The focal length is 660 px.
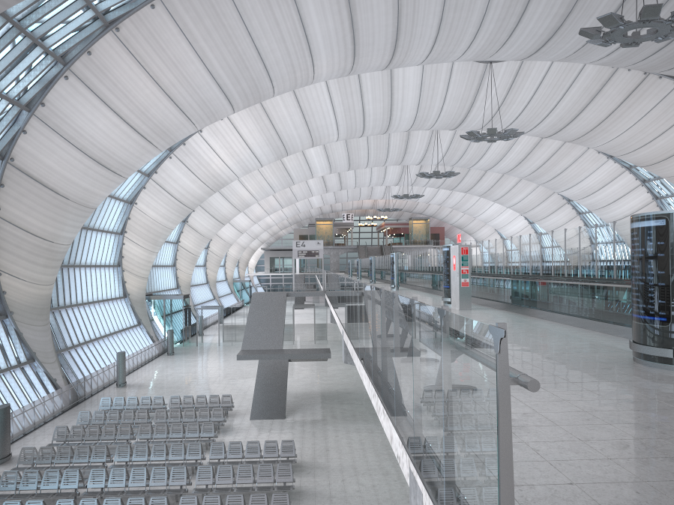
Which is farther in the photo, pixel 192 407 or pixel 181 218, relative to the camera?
pixel 181 218

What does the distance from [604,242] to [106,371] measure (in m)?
28.4

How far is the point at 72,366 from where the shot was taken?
112 feet

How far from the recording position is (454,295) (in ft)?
62.2

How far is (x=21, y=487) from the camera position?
1765 cm

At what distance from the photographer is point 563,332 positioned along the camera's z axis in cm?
1216

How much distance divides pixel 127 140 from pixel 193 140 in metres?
14.7

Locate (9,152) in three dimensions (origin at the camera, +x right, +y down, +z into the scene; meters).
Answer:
(-12.84, -3.92, 26.29)

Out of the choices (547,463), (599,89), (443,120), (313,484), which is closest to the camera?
(547,463)

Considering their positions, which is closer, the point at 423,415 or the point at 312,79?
the point at 423,415

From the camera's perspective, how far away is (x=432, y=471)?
3.56 metres

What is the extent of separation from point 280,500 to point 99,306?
29.0 metres

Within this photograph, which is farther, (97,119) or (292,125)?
(292,125)

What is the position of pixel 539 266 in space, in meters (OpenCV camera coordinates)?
(6.11, 0.42, 19.99)

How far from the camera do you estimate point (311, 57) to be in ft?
98.1

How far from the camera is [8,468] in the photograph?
21.0 meters

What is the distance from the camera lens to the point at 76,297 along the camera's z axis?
37831 mm

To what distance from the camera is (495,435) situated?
7.62ft

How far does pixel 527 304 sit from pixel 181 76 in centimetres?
1806

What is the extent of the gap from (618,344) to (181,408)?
21203mm

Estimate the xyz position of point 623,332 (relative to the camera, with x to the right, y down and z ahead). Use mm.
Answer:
(4839, 1349, 11155)

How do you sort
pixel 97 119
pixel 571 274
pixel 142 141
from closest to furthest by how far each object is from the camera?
pixel 571 274 → pixel 97 119 → pixel 142 141

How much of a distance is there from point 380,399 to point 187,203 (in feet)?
144
